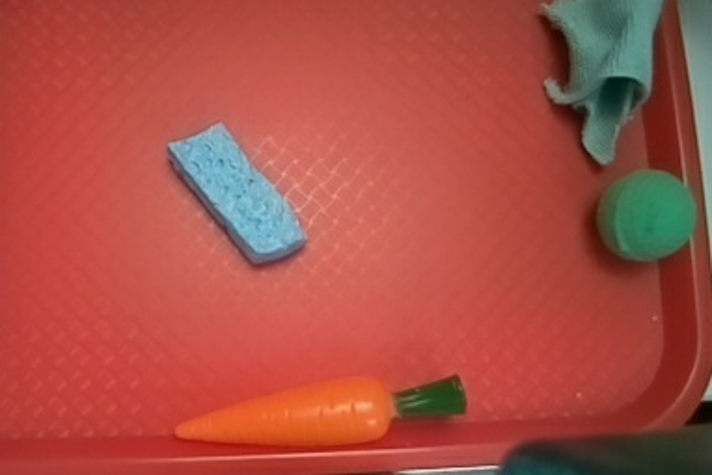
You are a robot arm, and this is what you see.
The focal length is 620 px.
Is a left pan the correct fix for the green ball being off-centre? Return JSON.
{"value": "no"}
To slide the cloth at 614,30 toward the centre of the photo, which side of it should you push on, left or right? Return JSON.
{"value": "right"}
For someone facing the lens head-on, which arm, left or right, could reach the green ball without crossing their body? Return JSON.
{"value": "left"}
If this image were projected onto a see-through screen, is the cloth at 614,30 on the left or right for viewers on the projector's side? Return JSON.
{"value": "right"}
